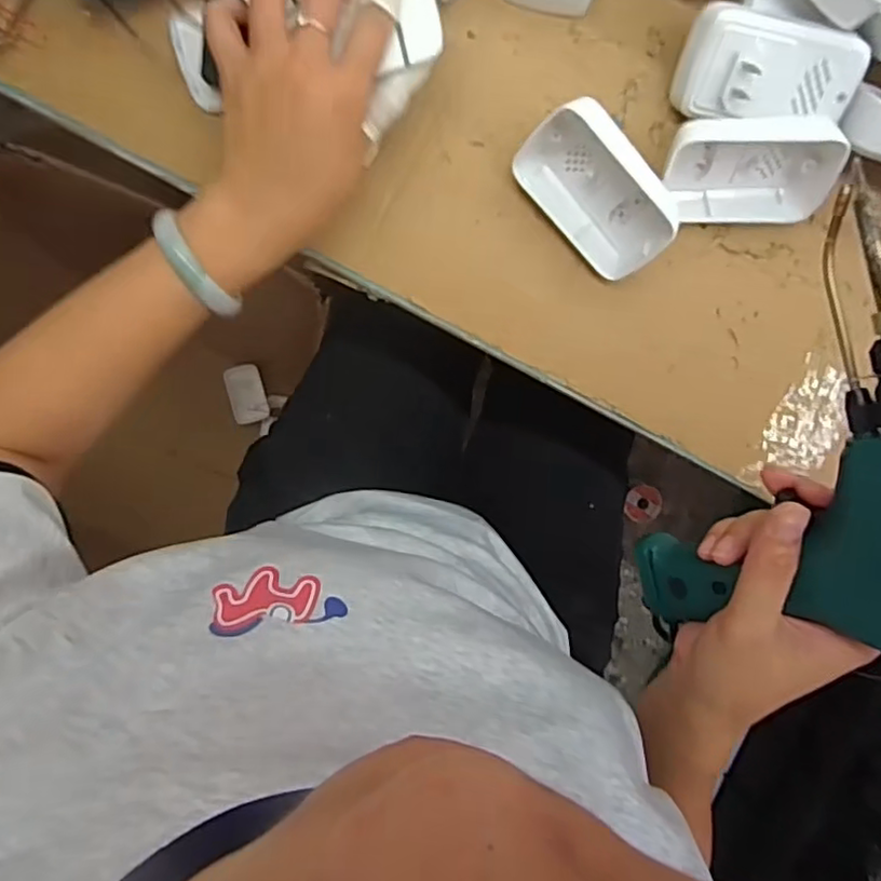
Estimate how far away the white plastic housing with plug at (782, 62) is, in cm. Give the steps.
Opposite edges: (681, 51), (854, 95)
Physical size ~ 9.9 cm
Size in the image = sqrt((854 - 681)**2 + (95 - 51)**2) = 179 px
Focal length ~ 670 px
Depth = focal length * physical size / size in the image = 670 * 9.9 / 179 = 37.1 cm
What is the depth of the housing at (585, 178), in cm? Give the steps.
Opposite edges: (541, 122), (652, 260)
Physical size ~ 10.3 cm
Size in the image = sqrt((652 - 541)**2 + (260 - 122)**2) = 177 px
Depth = focal length * physical size / size in the image = 670 * 10.3 / 177 = 39.0 cm
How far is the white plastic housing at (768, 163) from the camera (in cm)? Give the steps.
Opposite edges: (664, 168), (844, 167)
Physical size ~ 10.4 cm
Size in the image = sqrt((844 - 664)**2 + (168 - 167)**2) = 180 px
Depth = focal length * physical size / size in the image = 670 * 10.4 / 180 = 38.7 cm
